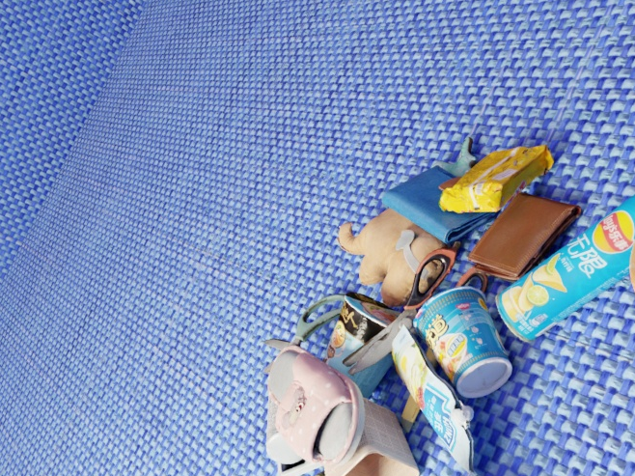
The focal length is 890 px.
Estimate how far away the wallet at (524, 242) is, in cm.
109.2
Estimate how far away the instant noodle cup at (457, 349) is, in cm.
106.3
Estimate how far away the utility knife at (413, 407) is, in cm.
115.0
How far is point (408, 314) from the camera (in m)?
1.119
